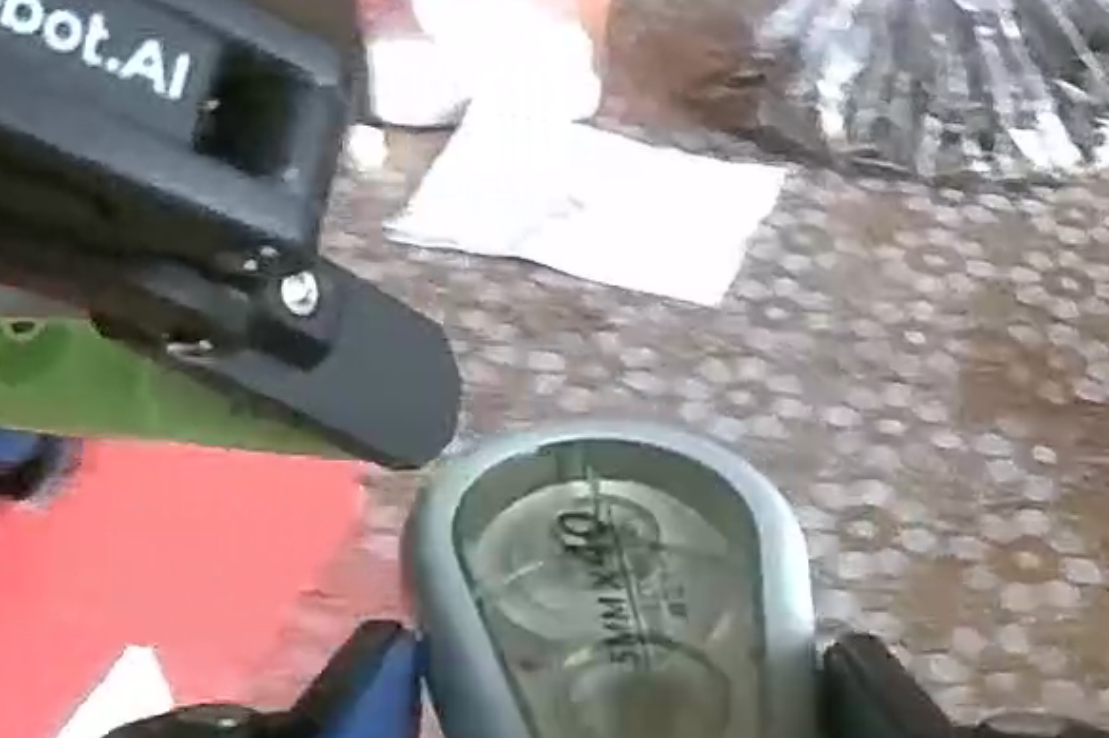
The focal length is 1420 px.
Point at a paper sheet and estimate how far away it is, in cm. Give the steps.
Location: (577, 202)
Edge pixels: (431, 171), (750, 237)
Size in the image = √((750 − 431)² + (237 − 171)²) = 326 px
Actual size ≈ 12.9 cm
Distance from the camera = focal length × actual size / size in the image = 1420 × 12.9 / 326 = 56.2 cm
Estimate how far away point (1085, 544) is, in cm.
39.4
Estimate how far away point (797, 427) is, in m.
0.438
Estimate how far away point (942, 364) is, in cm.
46.1
